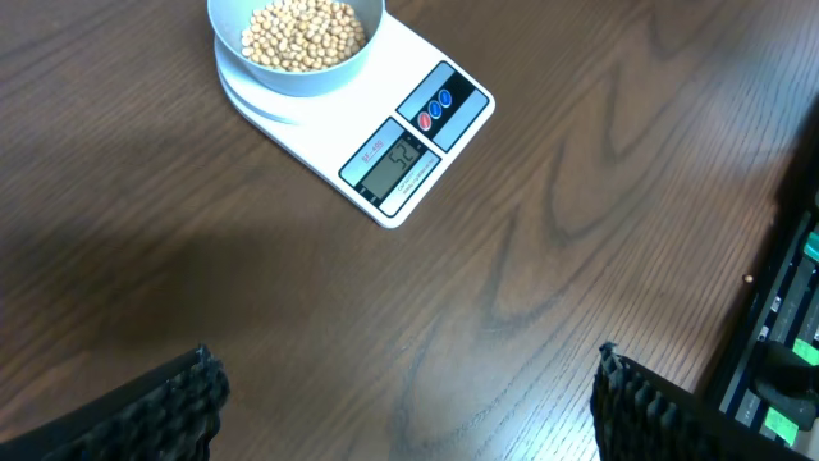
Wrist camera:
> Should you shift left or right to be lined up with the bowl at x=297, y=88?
left
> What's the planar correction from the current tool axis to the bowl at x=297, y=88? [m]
left: 0.082 meters, then up: 0.033 meters
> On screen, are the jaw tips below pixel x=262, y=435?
no
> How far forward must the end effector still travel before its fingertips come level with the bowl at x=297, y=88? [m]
about 0.239 meters
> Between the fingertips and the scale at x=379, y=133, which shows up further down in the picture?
the fingertips
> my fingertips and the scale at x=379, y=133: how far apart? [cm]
about 26.6 centimeters
